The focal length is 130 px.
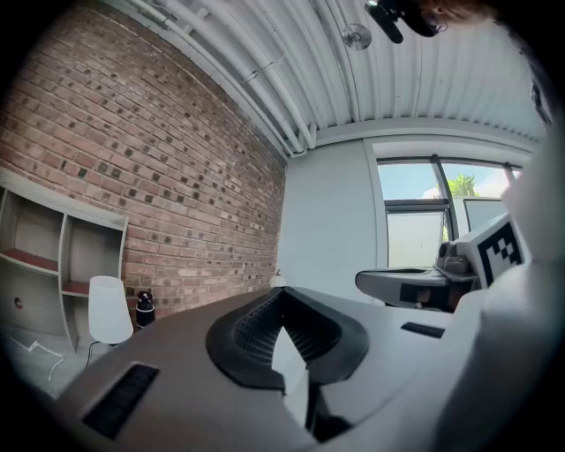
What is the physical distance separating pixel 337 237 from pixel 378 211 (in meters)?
0.485

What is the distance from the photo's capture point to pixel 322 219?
4.653 feet

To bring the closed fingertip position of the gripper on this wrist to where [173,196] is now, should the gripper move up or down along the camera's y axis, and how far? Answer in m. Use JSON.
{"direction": "up", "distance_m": 0.209}

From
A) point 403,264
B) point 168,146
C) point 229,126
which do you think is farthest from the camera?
point 403,264

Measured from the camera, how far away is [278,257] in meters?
1.564

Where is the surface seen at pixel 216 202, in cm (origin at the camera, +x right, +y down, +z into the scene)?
(-45.1, -15.3, 86.5)

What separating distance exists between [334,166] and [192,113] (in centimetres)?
150.5

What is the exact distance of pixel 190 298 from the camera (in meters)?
0.661

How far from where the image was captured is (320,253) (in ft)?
4.391

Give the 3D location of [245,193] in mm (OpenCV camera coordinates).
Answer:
(-311, -268, 1117)

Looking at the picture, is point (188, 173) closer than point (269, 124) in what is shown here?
Yes

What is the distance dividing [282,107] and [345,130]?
32.66 inches

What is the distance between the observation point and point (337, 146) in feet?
5.016

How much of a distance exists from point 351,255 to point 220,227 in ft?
3.872

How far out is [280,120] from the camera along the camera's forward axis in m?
1.101

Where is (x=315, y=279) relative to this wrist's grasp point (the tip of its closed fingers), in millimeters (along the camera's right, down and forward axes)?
(340, 513, 1188)

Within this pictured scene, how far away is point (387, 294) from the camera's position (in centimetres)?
10.3

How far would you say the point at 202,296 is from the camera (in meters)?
0.739

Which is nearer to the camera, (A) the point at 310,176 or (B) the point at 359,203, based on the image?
(B) the point at 359,203

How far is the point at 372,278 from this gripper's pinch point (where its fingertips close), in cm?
9.2

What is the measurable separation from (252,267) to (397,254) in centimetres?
156.0

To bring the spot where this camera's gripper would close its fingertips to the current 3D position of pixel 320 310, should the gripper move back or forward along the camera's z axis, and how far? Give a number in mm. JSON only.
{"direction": "back", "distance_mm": 46}

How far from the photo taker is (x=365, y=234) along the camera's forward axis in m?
1.170

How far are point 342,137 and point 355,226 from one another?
112.8 centimetres

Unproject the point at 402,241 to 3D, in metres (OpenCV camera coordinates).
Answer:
(1.355, 0.190, 1.201)

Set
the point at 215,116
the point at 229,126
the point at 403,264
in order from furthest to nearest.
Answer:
the point at 403,264, the point at 229,126, the point at 215,116

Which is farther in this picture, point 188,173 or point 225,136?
point 225,136
